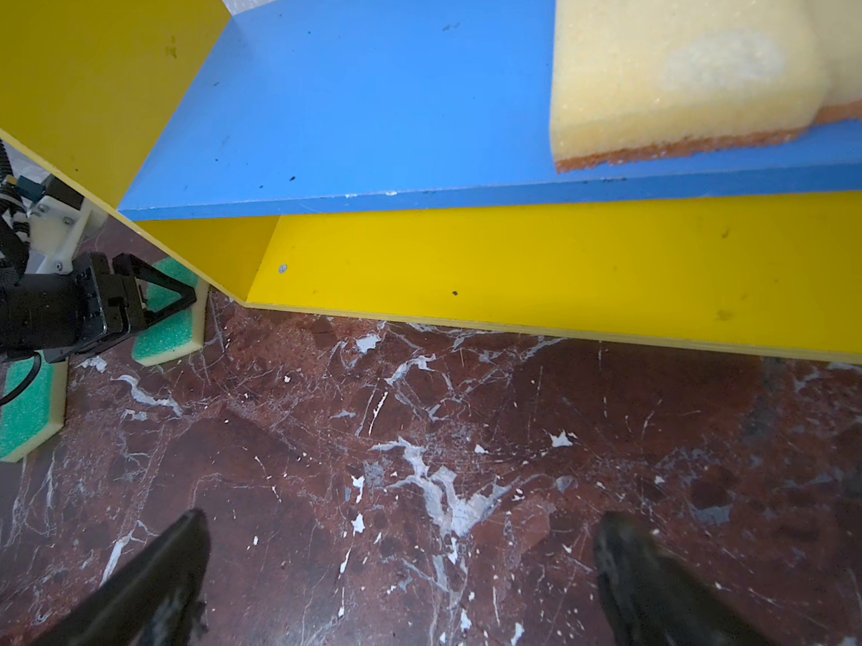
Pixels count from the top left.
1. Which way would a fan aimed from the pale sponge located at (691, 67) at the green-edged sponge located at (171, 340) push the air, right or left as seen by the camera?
left
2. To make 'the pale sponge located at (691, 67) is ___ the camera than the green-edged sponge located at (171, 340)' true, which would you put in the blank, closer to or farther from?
closer to
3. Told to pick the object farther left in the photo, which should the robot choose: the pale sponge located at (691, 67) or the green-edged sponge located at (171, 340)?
the green-edged sponge
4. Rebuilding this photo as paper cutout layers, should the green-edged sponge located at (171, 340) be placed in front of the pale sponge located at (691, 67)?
no
